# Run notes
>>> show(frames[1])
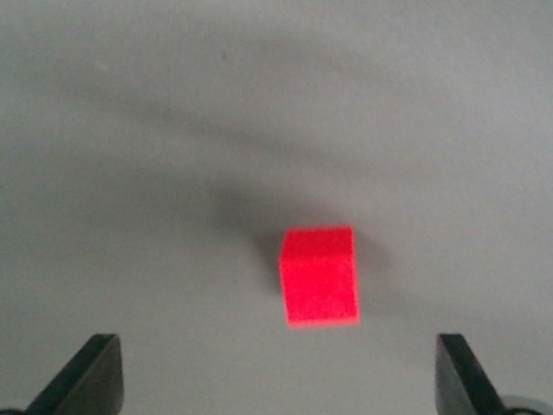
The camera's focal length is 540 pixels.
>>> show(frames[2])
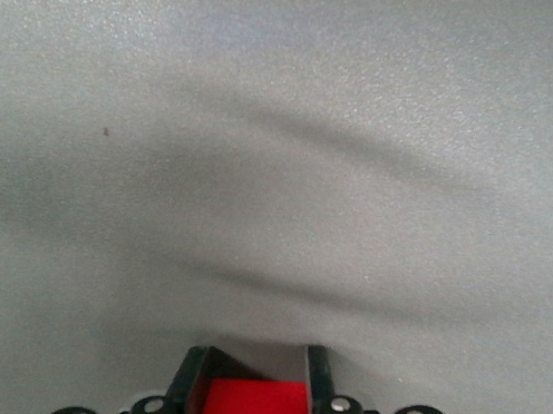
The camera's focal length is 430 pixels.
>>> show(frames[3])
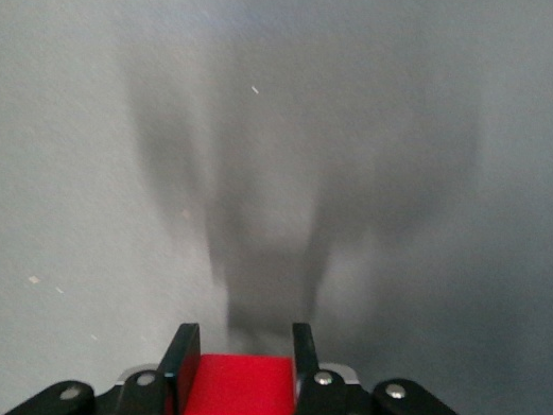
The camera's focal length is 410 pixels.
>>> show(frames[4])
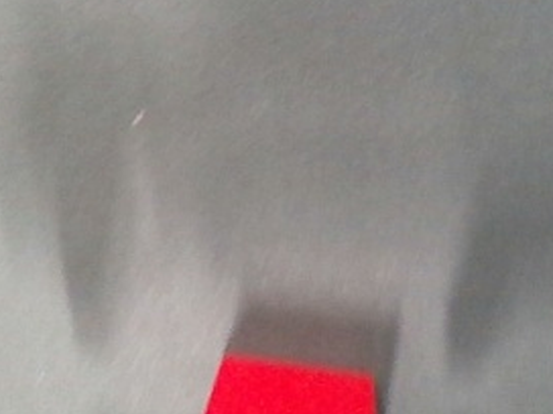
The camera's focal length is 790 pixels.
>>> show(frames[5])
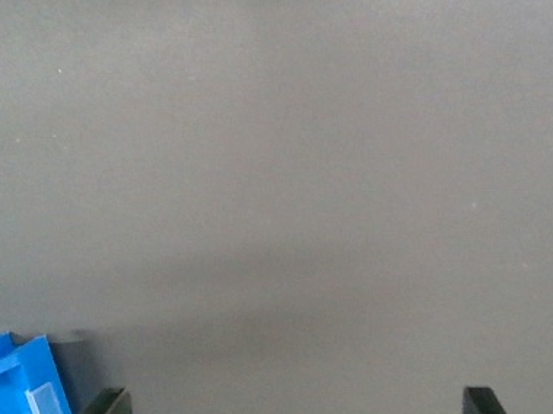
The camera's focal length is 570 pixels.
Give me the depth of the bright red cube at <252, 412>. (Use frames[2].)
131mm
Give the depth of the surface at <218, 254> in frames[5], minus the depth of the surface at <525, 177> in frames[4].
467mm
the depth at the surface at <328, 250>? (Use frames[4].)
174mm
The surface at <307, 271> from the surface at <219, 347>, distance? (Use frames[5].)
141mm
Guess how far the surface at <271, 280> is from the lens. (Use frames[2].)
149mm
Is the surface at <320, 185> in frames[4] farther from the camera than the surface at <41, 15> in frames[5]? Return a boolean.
false
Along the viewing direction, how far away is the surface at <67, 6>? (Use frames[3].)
158mm
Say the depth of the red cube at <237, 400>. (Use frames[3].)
134mm
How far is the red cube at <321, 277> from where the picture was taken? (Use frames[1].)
255mm
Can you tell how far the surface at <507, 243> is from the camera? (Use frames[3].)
187mm
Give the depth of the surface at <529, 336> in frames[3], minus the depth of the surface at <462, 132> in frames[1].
-57mm
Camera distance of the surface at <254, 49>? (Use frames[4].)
163mm
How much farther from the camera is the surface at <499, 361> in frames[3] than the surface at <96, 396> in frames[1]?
63mm
